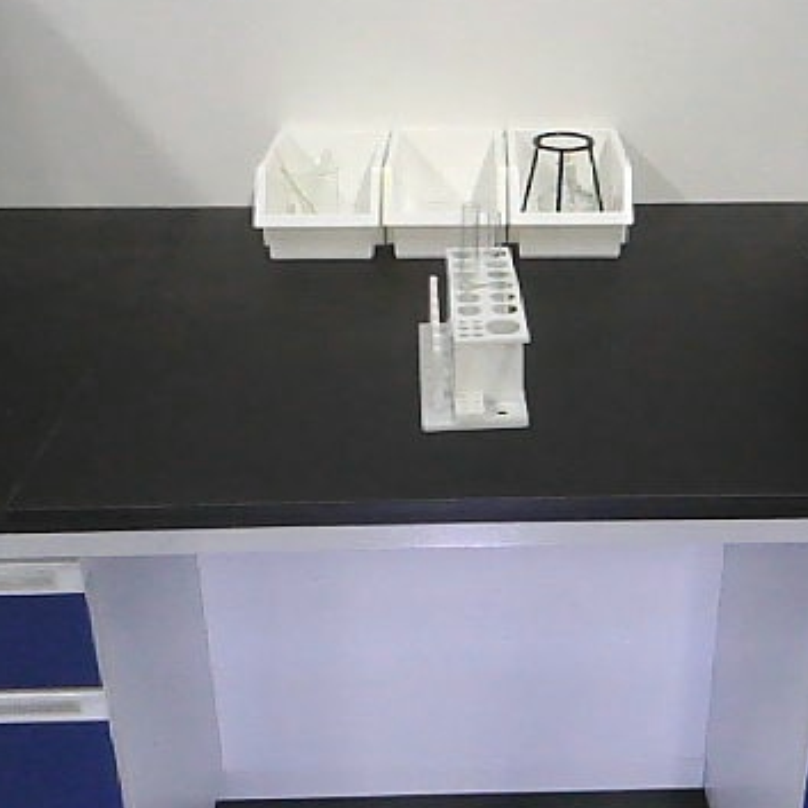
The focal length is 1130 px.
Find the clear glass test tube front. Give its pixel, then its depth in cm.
(470, 248), 117.2 cm
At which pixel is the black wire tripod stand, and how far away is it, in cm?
(539, 145), 154.8 cm
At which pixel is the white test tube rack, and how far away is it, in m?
(470, 371), 1.069 m
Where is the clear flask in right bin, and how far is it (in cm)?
(577, 191), 152.7 cm
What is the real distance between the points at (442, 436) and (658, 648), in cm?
61.5
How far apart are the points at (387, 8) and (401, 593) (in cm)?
77.1
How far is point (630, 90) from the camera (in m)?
1.549
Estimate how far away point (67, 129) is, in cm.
156.6
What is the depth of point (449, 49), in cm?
151.8
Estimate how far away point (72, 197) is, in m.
1.610
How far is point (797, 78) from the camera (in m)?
1.550
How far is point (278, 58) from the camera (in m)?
1.522
